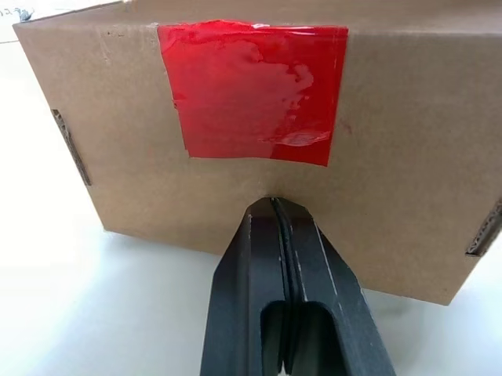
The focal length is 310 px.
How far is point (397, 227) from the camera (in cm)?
8.8
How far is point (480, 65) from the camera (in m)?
0.060
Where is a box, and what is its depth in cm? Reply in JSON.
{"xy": [403, 199], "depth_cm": 8.3}
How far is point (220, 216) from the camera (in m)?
0.103
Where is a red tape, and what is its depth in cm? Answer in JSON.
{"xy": [255, 88], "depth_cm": 7.2}
